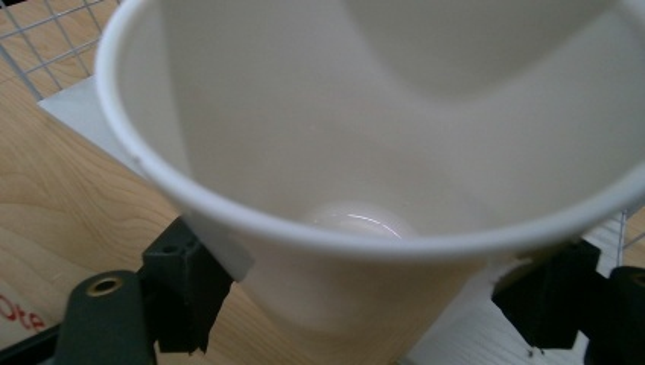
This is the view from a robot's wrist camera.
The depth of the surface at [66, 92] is 10.3 inches.
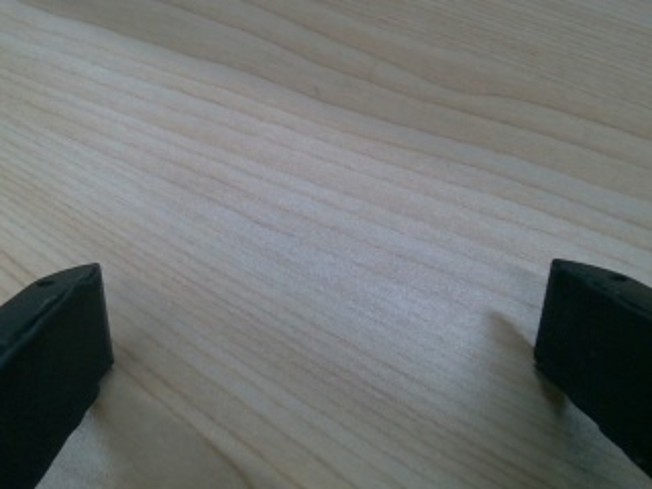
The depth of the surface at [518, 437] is 3.7 inches.
